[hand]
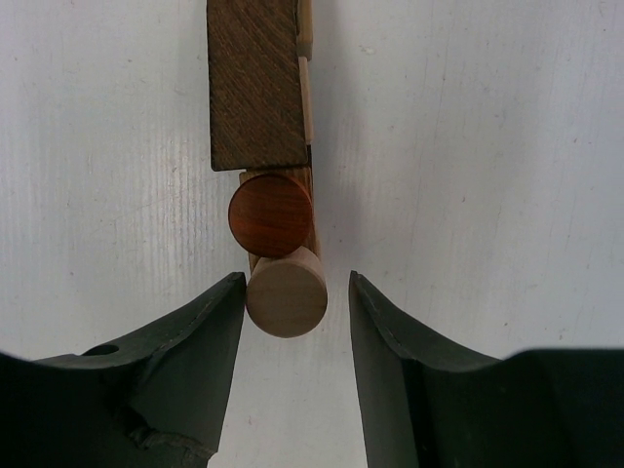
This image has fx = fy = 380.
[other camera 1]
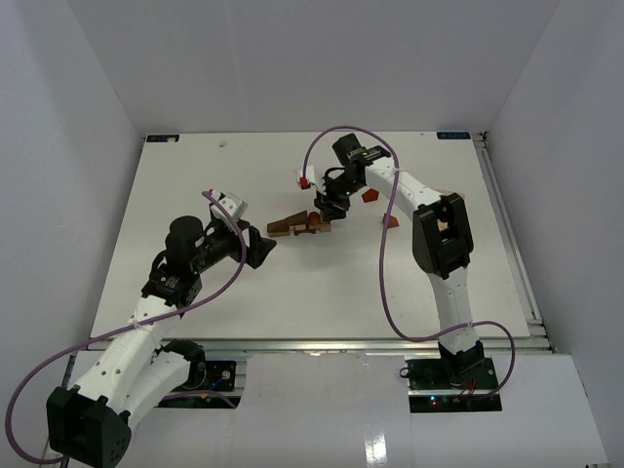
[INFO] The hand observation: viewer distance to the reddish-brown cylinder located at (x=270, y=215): 0.131 m.
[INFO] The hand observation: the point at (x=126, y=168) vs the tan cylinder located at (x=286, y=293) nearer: The tan cylinder located at (x=286, y=293).
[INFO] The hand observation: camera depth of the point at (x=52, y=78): 0.191 m.
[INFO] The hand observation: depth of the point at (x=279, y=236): 0.132 m.
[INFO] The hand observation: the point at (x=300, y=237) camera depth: 0.133 m.
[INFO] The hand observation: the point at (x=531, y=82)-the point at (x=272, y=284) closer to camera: The point at (x=272, y=284).
